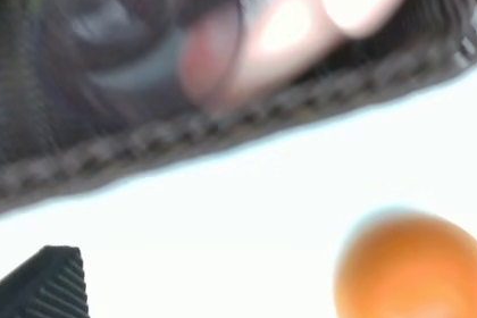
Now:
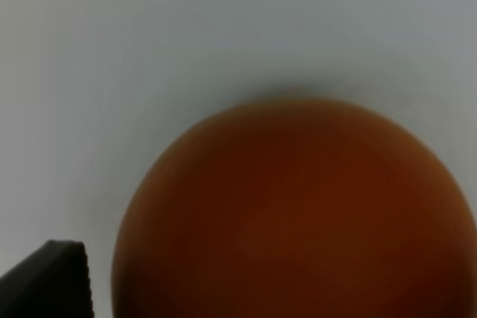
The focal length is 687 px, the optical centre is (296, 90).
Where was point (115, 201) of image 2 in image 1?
[329, 280]
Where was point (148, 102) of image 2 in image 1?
[339, 231]
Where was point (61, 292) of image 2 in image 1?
on the gripper
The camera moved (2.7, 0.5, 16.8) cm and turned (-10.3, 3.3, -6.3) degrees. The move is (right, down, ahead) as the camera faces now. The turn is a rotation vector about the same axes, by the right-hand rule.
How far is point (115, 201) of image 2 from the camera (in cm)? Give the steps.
Same point in image 1: (329, 280)
Lens distortion: small
Without the rotation = (329, 280) rotated by (10.3, -3.3, 6.3) degrees = (275, 152)
Parallax in x = 275 − 115 = 160 px
Pixels from centre = 275 − 296 = -21 px
Depth = (focal length × move right − pixels from centre × move ahead) / parallax = (687 × 2.7 − (-21) × 16.8) / 160 = (1854.9 − (-352.8)) / 160 = 2207.7 / 160 = 13.8 cm
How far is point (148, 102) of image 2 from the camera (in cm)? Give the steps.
Same point in image 1: (339, 231)
Lens distortion: small
Without the rotation = (339, 231) rotated by (10.3, -3.3, 6.3) degrees = (290, 107)
Parallax in x = 290 − 148 = 142 px
Pixels from centre = 290 − 296 = -6 px
Depth = (focal length × move right − pixels from centre × move ahead) / parallax = (687 × 2.7 − (-6) × 16.8) / 142 = (1854.9 − (-100.8)) / 142 = 1955.7 / 142 = 13.8 cm
